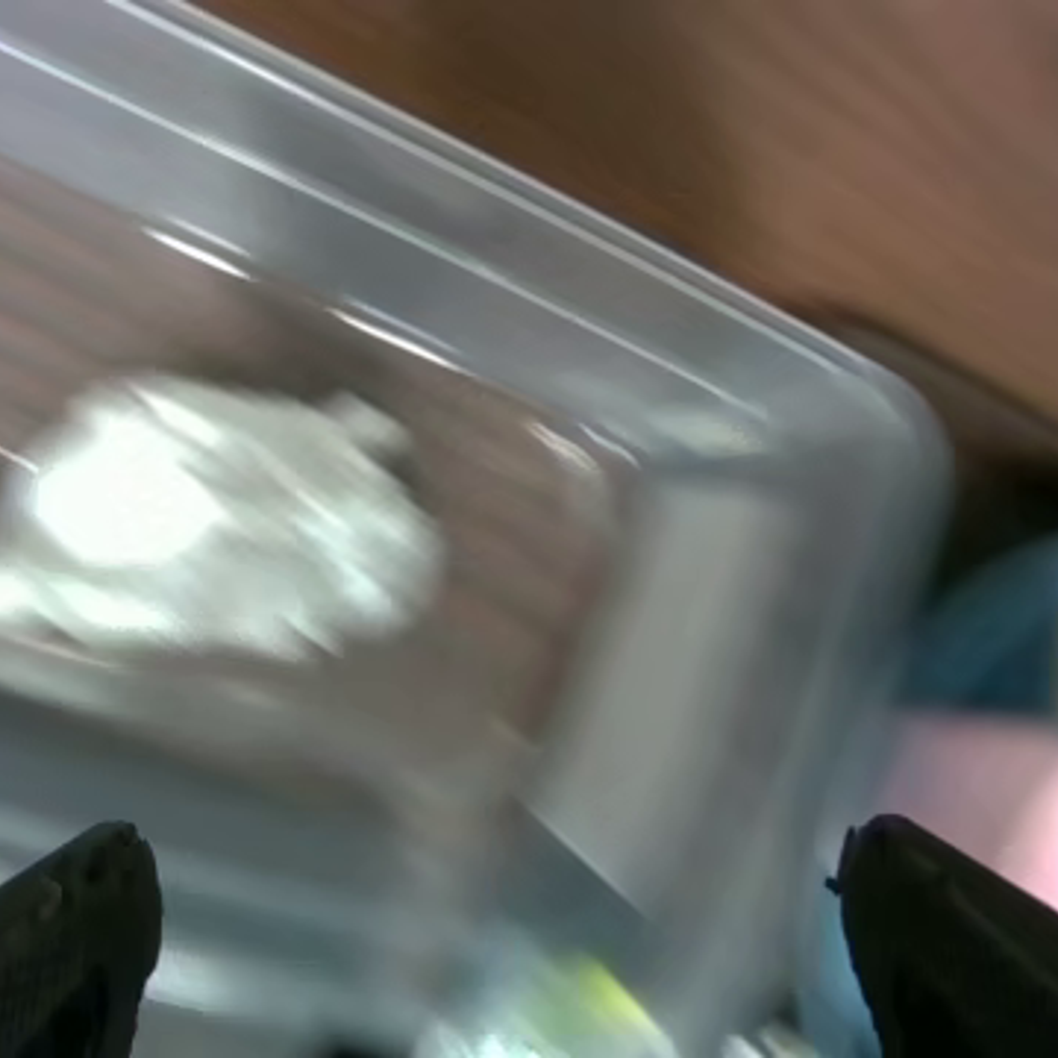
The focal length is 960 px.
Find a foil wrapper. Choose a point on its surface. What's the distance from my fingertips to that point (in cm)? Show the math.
Where the fingertips would meet: at (483, 868), depth ≈ 9.5 cm
Foil wrapper: at (207, 524), depth ≈ 22.4 cm
Forward = object depth − fingertip depth = 22.4 − 9.5 = 12.9 cm
Right of the fingertips ≈ -6.6 cm
Down from the fingertips ≈ -3.5 cm
Distance = √(forward² + right² + down²) = √(12.9² + (-6.6)² + (-3.5)²) = 14.9 cm
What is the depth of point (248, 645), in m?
0.233
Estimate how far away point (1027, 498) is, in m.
0.301
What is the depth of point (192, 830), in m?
0.231
